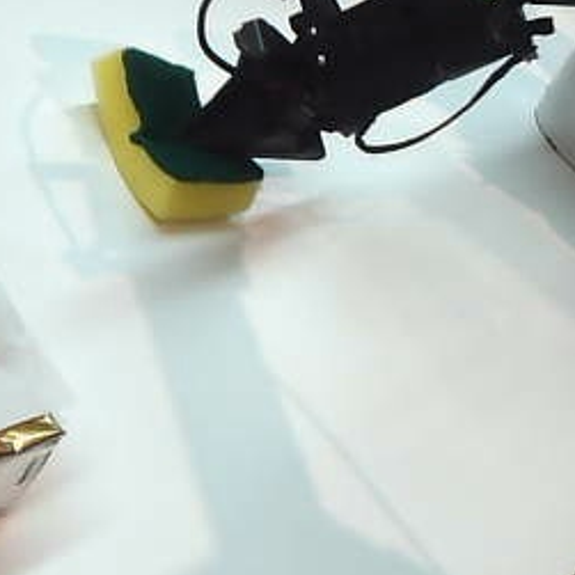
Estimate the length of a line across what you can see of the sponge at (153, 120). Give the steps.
True size ≈ 10.6 cm
Endpoints: (108, 55), (221, 216)
Size in pixels = √((221 − 108)² + (216 − 55)²) = 197 px
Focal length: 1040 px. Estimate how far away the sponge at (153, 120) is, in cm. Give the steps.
Distance from the camera = focal length × true size ÷ size in pixels = 1040 × 10.6 ÷ 197 = 56.0 cm
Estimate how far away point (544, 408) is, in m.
0.665
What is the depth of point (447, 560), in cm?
53.0
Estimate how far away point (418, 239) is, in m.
0.708
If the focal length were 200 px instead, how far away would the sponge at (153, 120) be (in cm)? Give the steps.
Distance from the camera = focal length × true size ÷ size in pixels = 200 × 10.6 ÷ 197 = 10.8 cm
